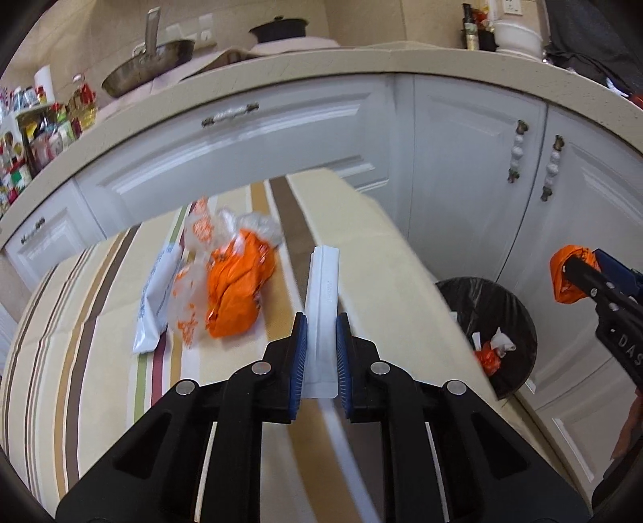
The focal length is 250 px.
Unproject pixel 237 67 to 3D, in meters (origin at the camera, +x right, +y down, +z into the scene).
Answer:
(-0.167, -0.376, 0.355)

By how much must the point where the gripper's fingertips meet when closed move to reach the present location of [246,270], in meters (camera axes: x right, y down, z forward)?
(-0.051, -0.028, 0.030)

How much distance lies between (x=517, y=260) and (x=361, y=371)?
0.522 metres

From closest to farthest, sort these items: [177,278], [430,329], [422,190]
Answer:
1. [430,329]
2. [177,278]
3. [422,190]

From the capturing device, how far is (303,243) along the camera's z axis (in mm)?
259

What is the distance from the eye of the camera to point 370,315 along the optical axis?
0.600ft

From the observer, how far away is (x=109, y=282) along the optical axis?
0.262 meters

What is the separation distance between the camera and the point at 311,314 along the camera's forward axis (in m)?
0.131

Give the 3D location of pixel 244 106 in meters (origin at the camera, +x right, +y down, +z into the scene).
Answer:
(-0.161, -0.318, 0.423)

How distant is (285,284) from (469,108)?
0.492 m

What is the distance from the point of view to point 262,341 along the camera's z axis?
17.7 centimetres

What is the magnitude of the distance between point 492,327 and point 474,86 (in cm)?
51.5

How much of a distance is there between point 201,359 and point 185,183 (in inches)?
17.52

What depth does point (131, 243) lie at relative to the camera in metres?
0.333

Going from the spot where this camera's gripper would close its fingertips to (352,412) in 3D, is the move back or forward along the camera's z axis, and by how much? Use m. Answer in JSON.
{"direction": "back", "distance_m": 0.065}

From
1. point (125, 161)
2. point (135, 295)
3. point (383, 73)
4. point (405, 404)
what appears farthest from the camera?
point (383, 73)

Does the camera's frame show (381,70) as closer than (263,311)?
No

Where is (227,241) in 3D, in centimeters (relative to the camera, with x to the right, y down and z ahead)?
(-9.6, -1.8, 23.6)

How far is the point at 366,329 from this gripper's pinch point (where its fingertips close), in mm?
56

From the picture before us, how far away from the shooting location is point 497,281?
19.10 inches

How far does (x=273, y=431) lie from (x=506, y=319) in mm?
527

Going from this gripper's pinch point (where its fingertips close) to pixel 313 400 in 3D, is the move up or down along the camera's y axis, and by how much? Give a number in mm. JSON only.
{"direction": "down", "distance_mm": 55}

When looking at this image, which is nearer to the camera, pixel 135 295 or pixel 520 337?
pixel 135 295

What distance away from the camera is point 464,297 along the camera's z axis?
0.474 m

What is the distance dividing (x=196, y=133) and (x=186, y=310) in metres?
0.436

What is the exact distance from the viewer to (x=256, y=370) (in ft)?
0.251
